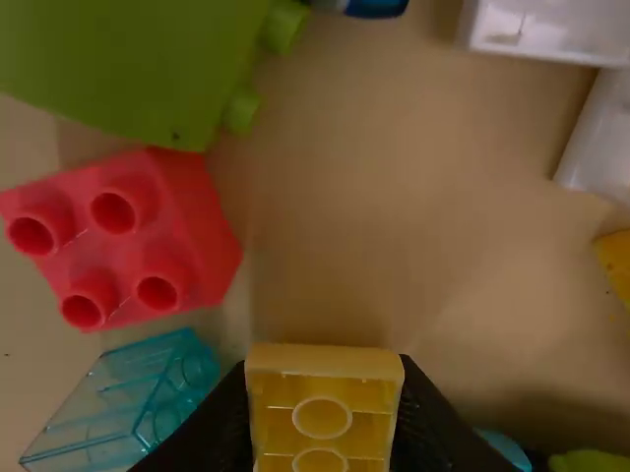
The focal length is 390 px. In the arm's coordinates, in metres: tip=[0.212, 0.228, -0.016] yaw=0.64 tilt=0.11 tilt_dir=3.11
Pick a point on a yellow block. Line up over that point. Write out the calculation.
Yellow block: pixel (323, 417)
Where the gripper would land: (325, 379)
Error right in the image ≈ 0.000 m
Error up in the image ≈ 0.000 m
Image right, in the arm's axes = (cos(yaw), sin(yaw)) = (cos(0.64), sin(0.64)) = (0.802, 0.597)
Image up, in the arm's axes = (-sin(yaw), cos(yaw)) = (-0.597, 0.802)
Move = error right · image right + error up · image up = 0.000 · (0.802, 0.597) + 0.000 · (-0.597, 0.802) = (0.000, 0.000) m
Target = tip + move = (0.212, 0.228) + (0.000, 0.000) = (0.212, 0.228) m
Length of the move = √(0.000² + 0.000²) = 0.000 m
Lined up to begin with (within 0.02 m)? 0.000 < 0.02, so yes
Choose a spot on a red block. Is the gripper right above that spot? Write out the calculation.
Red block: pixel (133, 236)
Where the gripper would land: (325, 379)
Error right in the image ≈ -0.034 m
Error up in the image ≈ 0.043 m
Image right, in the arm's axes = (cos(yaw), sin(yaw)) = (cos(0.64), sin(0.64)) = (0.802, 0.597)
Image up, in the arm's axes = (-sin(yaw), cos(yaw)) = (-0.597, 0.802)
Move = error right · image right + error up · image up = -0.034 · (0.802, 0.597) + 0.043 · (-0.597, 0.802) = (-0.053, 0.014) m
Target = tip + move = (0.212, 0.228) + (-0.053, 0.014) = (0.159, 0.242) m
Length of the move = √((-0.053)² + 0.014²) = 0.055 m
Lined up (within 0.02 m)? 0.055 ≥ 0.02, so no
